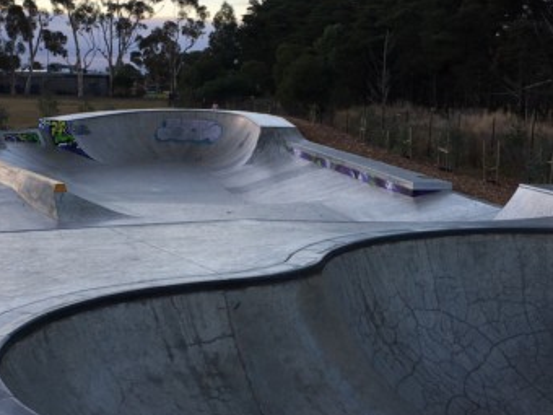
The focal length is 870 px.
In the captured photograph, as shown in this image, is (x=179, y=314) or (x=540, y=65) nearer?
(x=179, y=314)

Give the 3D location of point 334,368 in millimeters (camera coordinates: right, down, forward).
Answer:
(514, 1436, 7748)

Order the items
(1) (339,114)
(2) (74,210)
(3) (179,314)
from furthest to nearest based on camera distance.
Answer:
(1) (339,114) > (2) (74,210) > (3) (179,314)

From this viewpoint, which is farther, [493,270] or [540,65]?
[540,65]

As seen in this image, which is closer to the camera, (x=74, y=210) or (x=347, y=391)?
(x=347, y=391)

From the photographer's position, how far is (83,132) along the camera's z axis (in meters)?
29.7

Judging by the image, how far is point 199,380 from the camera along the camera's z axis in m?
6.89

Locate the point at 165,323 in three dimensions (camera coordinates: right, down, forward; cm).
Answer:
(-94, 97, 728)

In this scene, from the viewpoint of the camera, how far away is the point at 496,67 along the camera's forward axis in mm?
46627

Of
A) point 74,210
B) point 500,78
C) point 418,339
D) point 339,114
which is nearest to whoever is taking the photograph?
point 418,339

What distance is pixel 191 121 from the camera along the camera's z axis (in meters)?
31.9

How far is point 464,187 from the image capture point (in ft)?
66.1

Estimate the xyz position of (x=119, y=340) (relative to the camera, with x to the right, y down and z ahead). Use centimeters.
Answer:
(-126, 107, 695)

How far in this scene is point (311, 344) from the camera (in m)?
7.87

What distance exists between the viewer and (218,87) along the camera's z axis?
55427 mm

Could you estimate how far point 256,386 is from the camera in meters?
7.10

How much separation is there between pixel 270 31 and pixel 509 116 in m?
34.3

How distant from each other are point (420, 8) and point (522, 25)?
276 inches

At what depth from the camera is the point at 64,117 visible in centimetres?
3017

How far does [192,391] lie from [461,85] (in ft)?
145

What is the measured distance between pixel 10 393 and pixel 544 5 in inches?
1743

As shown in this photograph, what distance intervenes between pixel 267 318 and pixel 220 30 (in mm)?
63607

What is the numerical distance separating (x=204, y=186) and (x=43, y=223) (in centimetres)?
1060
